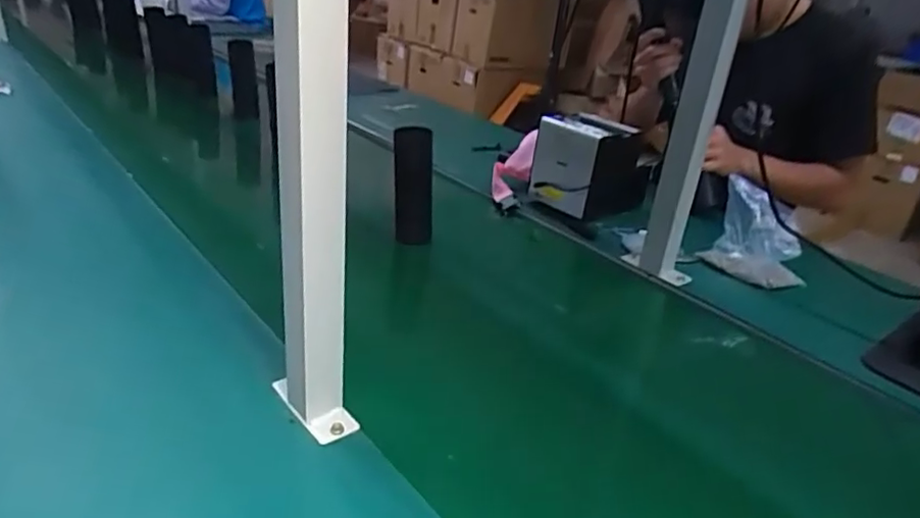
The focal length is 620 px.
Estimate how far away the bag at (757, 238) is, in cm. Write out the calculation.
Edge pixels: (712, 243), (805, 284)
Actual size ≈ 14.5 cm
Size in pixels = sqrt((805 - 712)^2 + (284 - 243)^2) = 102 px
Distance from the camera = focal length * actual size / size in pixels = 620 * 14.5 / 102 = 88.1 cm
